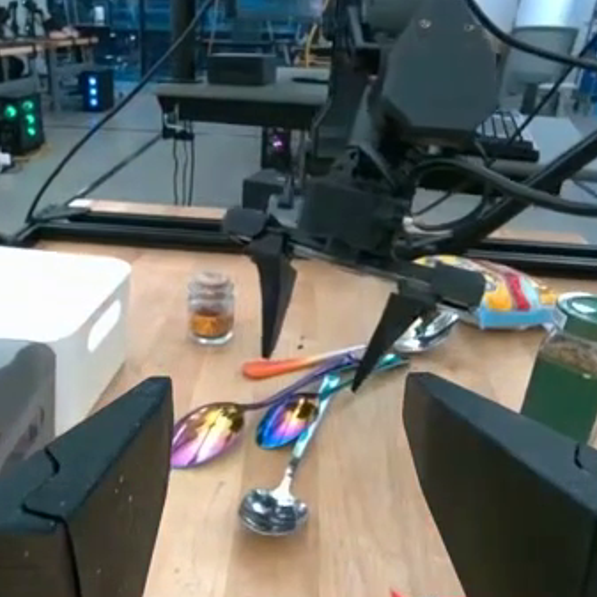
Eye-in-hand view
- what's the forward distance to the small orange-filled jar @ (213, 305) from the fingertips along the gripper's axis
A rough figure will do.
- 14 inches from the fingertips.
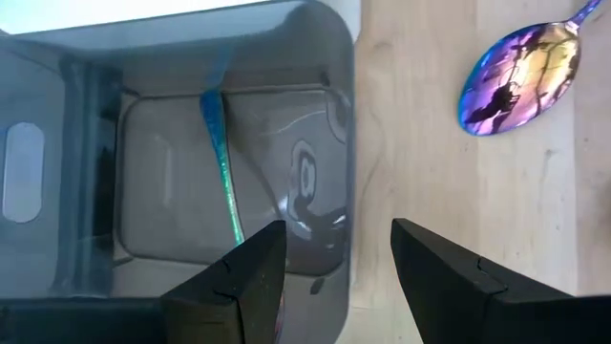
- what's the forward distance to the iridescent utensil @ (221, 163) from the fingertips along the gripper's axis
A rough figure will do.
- 4 inches from the fingertips.
